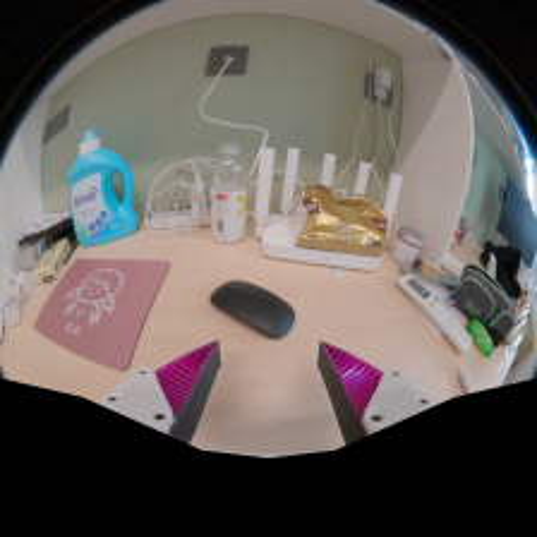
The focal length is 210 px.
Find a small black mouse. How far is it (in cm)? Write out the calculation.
Position in the image: (255, 305)
Opposite edges: (221, 287), (291, 326)
Size in the image = sqrt((291 - 221)^2 + (326 - 287)^2) = 80 px
Physical size: about 9.9 cm
Distance = focal length * physical size / size in the image = 210 * 9.9 / 80 = 26.0 cm
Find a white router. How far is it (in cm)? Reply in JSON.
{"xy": [279, 233], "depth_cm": 37.4}
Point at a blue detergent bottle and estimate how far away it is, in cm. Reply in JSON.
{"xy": [97, 214], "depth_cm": 32.4}
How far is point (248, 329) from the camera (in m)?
0.24
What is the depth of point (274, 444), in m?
0.13
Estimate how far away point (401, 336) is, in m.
0.24
